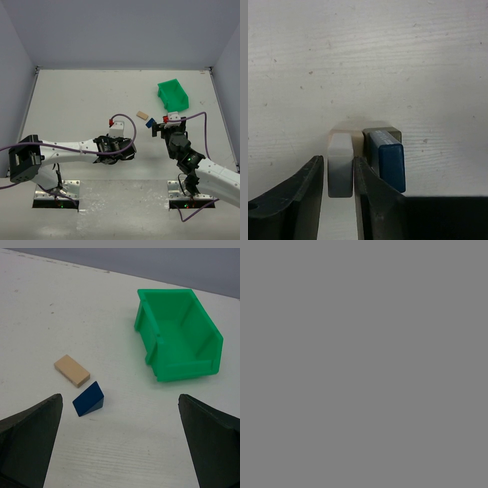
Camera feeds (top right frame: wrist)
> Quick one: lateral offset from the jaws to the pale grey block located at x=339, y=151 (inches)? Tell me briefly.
About 0.1 inches to the right, I think.
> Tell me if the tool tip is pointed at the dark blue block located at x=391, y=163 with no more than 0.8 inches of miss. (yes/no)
No.
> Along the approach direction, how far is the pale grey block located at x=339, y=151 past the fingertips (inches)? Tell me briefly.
About 0.4 inches, forward only.
